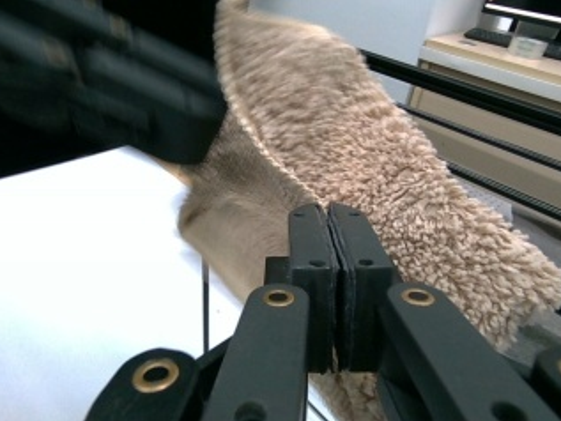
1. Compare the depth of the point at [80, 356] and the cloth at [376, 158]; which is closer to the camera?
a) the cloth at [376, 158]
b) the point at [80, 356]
a) the cloth at [376, 158]
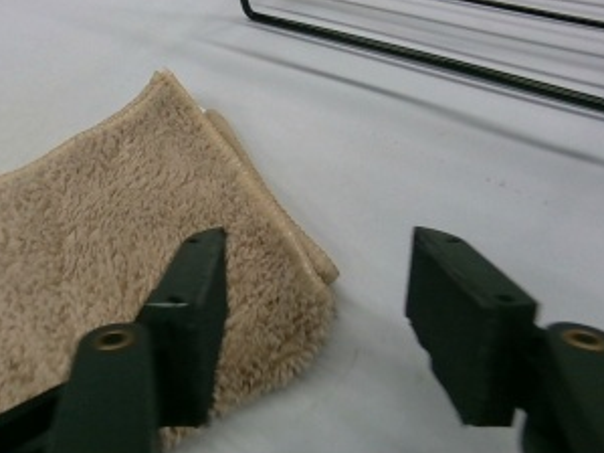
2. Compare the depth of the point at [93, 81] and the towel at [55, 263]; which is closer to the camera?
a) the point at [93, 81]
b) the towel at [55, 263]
b) the towel at [55, 263]
